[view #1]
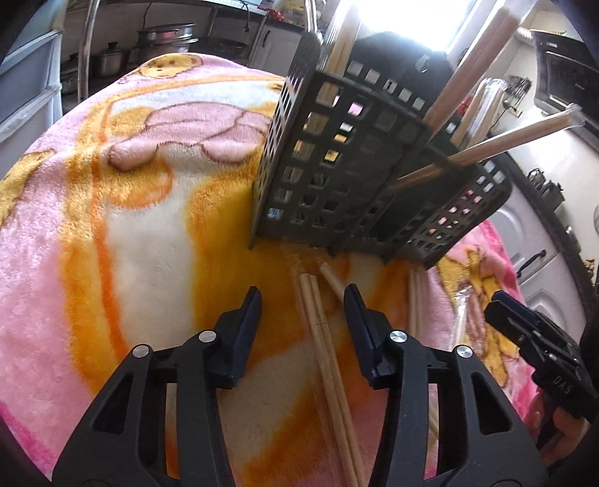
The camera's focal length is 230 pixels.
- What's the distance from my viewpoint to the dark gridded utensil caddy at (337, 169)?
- 4.2 in.
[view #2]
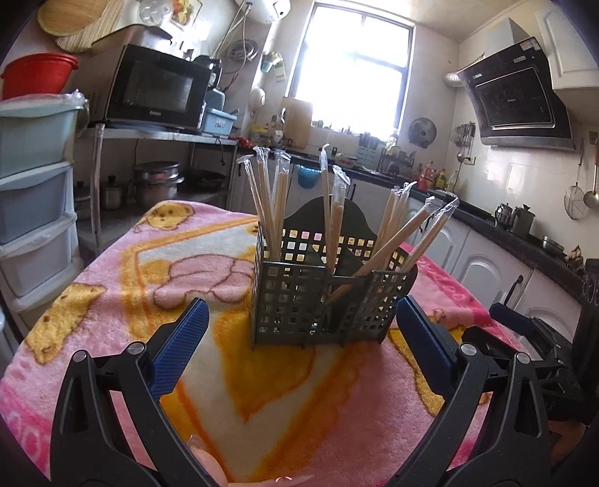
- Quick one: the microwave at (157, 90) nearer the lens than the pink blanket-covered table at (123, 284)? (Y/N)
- N.
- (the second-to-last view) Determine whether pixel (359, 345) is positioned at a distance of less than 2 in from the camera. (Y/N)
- N.
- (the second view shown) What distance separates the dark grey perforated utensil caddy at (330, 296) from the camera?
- 9.1 in.
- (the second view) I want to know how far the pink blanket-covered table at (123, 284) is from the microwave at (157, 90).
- 26.2 in.
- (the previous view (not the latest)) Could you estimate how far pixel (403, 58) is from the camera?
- 4.4 in.
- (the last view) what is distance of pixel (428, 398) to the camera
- 7.2 in.
